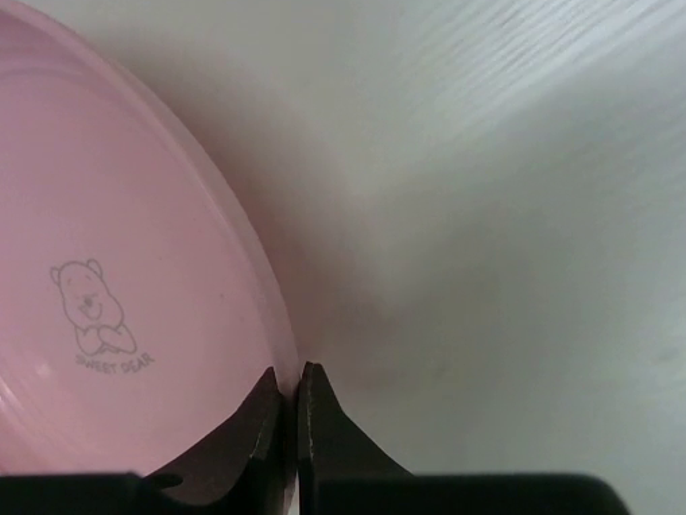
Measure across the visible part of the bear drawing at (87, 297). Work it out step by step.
True size ≈ 3.4 cm
Endpoints: (74, 262), (109, 350)
Size in the image = √((109 − 74)² + (350 − 262)²) = 95 px
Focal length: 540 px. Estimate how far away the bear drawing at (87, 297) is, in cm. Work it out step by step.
Depth = focal length × true size / size in the image = 540 × 3.4 / 95 = 19.3 cm
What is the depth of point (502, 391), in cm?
16.3
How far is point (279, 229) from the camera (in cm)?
17.6
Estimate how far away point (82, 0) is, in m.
0.179
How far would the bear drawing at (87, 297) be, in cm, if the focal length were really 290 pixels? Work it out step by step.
Depth = focal length × true size / size in the image = 290 × 3.4 / 95 = 10.4 cm
